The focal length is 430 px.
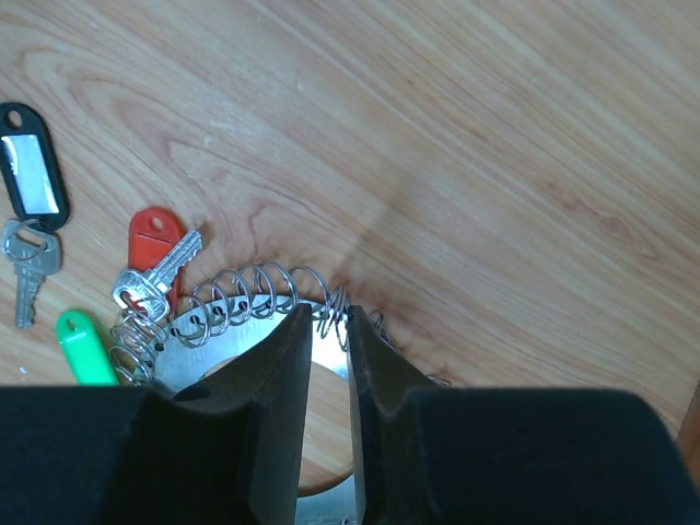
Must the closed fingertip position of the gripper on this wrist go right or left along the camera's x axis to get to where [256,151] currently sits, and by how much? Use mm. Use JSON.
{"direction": "left", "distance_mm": 26}

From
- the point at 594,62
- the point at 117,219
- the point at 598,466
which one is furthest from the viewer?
the point at 117,219

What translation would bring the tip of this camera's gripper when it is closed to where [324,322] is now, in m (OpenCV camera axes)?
(-0.003, 0.006, 0.028)

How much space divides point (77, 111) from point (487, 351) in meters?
0.186

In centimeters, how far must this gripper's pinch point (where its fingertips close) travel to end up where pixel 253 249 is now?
4.4

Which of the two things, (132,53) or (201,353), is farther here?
(201,353)

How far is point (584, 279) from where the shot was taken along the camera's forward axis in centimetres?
16.6

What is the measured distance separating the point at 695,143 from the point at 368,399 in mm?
152

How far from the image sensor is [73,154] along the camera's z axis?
159 millimetres

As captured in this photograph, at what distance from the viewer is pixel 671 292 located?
16.6cm

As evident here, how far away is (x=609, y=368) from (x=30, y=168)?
24.7cm

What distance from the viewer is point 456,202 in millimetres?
158

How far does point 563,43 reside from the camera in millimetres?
135

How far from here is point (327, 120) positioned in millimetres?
149

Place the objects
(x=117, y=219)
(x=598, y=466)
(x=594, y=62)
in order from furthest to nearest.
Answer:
(x=117, y=219) > (x=594, y=62) > (x=598, y=466)

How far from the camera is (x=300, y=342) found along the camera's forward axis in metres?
0.121

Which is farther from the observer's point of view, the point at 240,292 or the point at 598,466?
the point at 240,292

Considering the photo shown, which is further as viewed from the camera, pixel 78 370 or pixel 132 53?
pixel 78 370

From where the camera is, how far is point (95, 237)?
172 mm

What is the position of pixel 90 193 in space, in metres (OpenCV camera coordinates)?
(-0.100, -0.026, 0.165)

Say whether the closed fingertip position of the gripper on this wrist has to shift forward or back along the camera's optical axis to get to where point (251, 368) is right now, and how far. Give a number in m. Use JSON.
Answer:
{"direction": "back", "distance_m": 0.060}

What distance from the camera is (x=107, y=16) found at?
0.462 feet

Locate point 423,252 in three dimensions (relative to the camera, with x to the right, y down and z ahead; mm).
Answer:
(30, -3, 166)

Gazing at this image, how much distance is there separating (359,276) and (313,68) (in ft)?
0.257

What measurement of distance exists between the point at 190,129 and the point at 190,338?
87 millimetres

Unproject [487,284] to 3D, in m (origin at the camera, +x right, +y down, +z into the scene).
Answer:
(0.056, 0.010, 0.169)

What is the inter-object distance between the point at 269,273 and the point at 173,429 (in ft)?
0.435
